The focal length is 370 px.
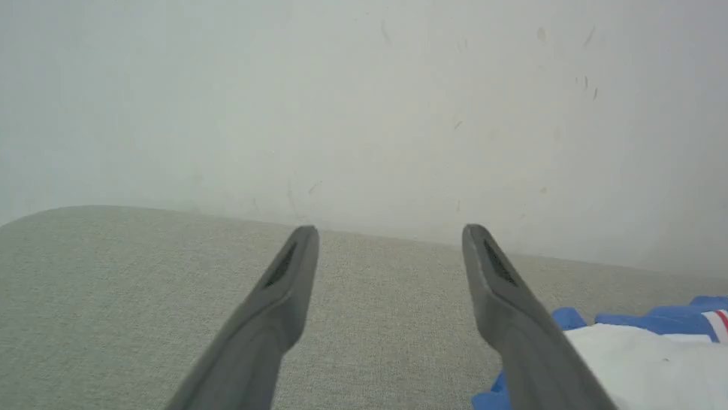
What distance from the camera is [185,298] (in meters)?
0.324

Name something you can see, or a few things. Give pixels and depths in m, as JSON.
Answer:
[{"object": "garment", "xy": [669, 387], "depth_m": 0.164}]

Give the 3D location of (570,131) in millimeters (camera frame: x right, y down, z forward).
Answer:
(297, -105, 504)

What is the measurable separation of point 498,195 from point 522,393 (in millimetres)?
532

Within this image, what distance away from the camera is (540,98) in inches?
19.22

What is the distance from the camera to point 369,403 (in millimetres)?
242

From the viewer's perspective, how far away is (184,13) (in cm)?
49.2

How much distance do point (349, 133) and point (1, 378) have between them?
0.417 m

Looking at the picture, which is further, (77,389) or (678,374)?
(77,389)

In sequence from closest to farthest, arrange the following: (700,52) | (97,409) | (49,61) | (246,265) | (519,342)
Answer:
1. (519,342)
2. (97,409)
3. (246,265)
4. (700,52)
5. (49,61)

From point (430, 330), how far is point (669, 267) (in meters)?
0.554

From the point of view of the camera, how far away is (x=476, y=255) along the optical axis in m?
0.090

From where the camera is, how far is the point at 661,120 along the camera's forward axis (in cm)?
48.1

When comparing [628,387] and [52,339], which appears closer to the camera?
[628,387]

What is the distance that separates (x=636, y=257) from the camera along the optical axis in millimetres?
589

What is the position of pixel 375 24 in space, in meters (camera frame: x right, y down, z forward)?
(0.013, -0.233, 0.470)

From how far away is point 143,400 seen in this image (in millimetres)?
239

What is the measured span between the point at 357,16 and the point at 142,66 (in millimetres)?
308
